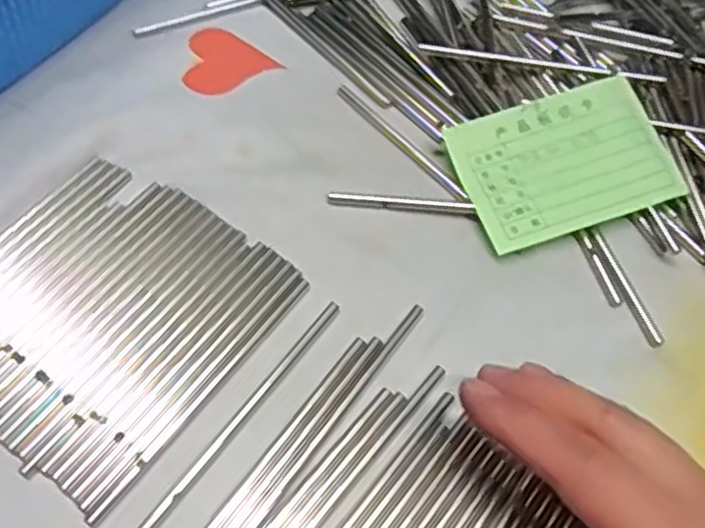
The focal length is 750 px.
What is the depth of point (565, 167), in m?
0.340
